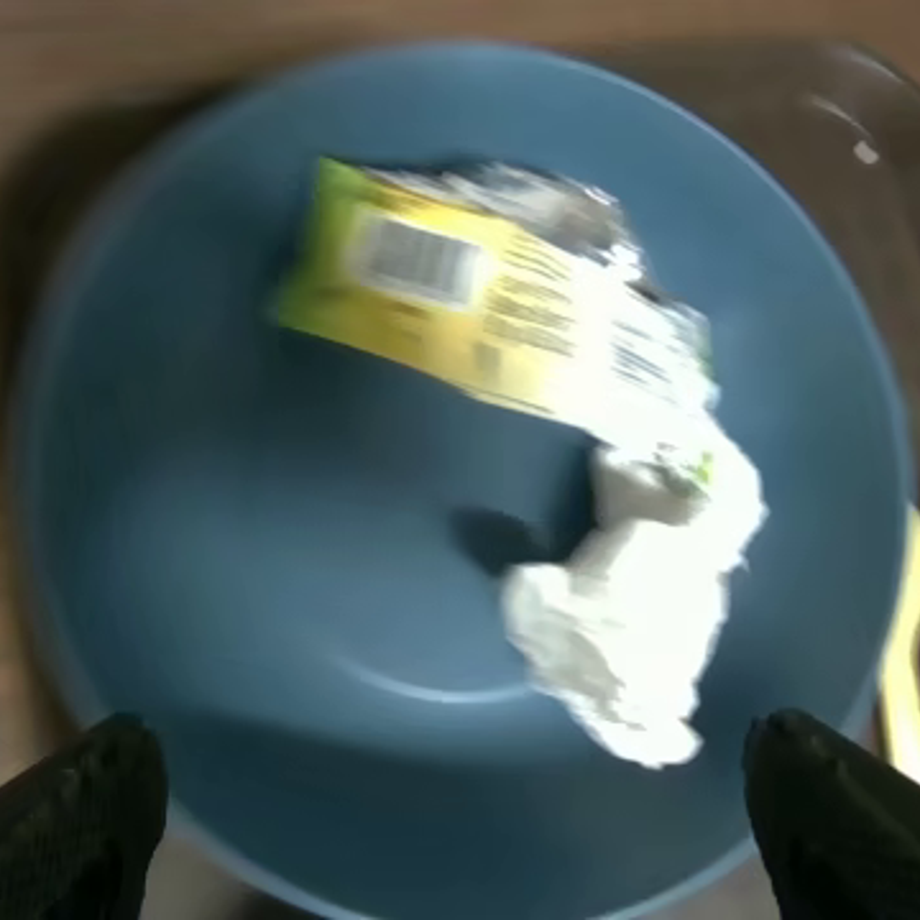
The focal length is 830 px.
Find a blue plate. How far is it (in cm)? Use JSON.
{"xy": [279, 499], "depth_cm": 21.8}
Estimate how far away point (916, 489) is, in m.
0.256
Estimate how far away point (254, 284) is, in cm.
21.1
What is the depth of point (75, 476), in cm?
17.7
